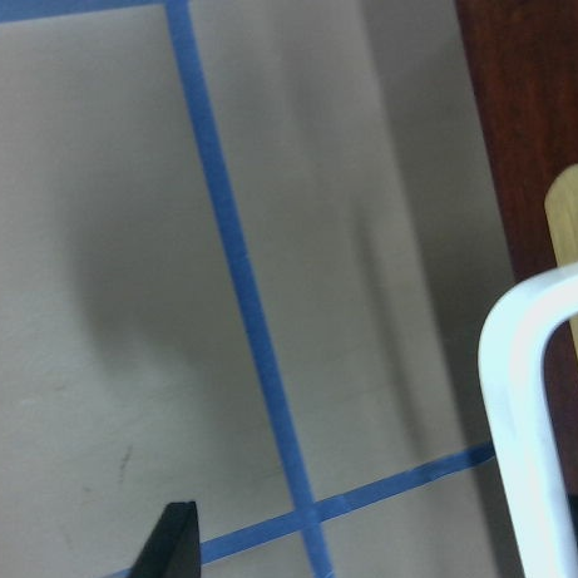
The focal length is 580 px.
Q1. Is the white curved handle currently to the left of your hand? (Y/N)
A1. N

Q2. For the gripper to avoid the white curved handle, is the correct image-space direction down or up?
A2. down

